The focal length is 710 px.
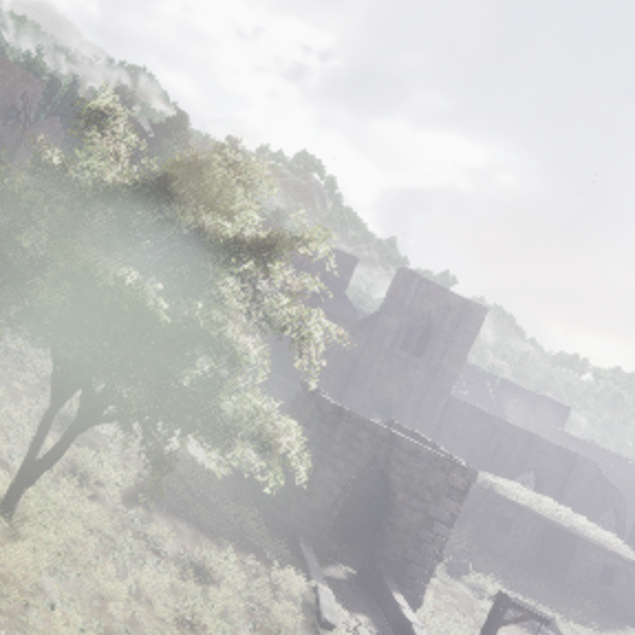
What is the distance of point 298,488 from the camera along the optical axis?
25976mm

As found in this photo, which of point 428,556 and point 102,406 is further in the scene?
point 428,556

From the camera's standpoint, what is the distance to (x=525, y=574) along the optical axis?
39.5 m

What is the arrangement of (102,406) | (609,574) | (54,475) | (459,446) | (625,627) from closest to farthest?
(102,406) < (54,475) < (625,627) < (609,574) < (459,446)

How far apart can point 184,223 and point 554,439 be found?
70.3 metres

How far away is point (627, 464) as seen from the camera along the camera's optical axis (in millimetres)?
72130

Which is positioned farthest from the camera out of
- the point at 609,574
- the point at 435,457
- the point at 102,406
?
the point at 609,574

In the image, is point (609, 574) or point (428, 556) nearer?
point (428, 556)

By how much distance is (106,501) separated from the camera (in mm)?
19901

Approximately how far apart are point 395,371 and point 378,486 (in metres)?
16.1

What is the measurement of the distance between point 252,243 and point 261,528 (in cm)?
1061

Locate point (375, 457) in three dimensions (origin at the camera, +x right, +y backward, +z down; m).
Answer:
(1.78, -26.37, 4.68)

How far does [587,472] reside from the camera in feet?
162

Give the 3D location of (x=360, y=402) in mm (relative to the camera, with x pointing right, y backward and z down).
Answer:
(2305, -47143, 5042)

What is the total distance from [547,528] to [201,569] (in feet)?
114

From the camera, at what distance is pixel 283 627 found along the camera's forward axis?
1896cm

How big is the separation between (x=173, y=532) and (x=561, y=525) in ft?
86.8

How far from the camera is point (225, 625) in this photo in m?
17.6

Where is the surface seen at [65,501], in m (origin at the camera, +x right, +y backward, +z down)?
(-6.57, -18.10, 4.67)

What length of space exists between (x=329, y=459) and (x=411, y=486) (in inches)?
116

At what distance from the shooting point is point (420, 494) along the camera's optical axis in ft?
87.5

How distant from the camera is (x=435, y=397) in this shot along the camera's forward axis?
47873 mm

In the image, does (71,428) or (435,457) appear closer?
(71,428)
